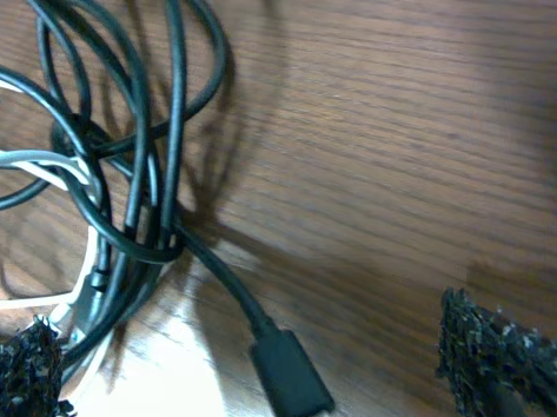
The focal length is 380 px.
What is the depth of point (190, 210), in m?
0.14
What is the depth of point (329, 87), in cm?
13.6
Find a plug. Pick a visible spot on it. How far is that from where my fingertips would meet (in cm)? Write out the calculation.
Where the fingertips would meet: pixel (236, 350), depth ≈ 9.5 cm
Plug: pixel (299, 396), depth ≈ 8.3 cm
Forward = object depth − fingertip depth = 8.3 − 9.5 = -1.2 cm
Right of the fingertips ≈ 1.4 cm
Down from the fingertips ≈ 0.6 cm
Distance = √(forward² + right² + down²) = √((-1.2)² + 1.4² + 0.6²) = 1.9 cm
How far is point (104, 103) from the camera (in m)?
0.17
